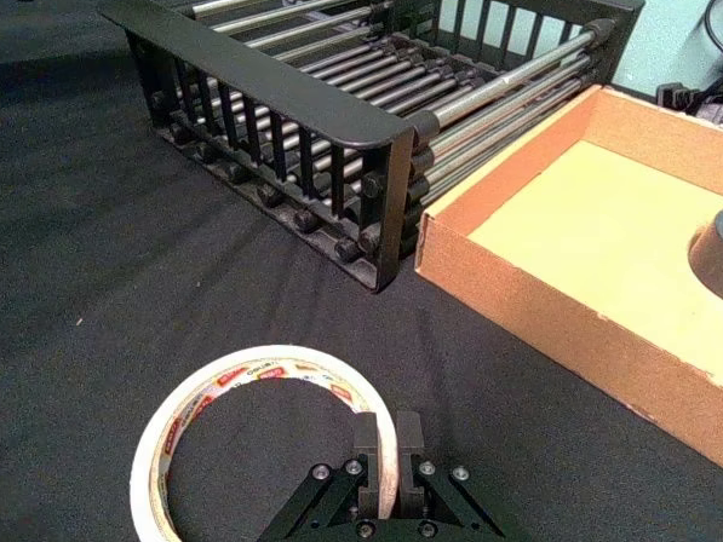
Q: Pixel <562, 138> or pixel <62, 69>: which one is farther away from the camera? Use a full sentence.
A: Given pixel <562, 138> and pixel <62, 69>, the farther one from the lens is pixel <62, 69>.
Q: Where in the image do you see the white tape, and how far from the camera (in centimetres)?
A: <265, 359>, 19.6 cm
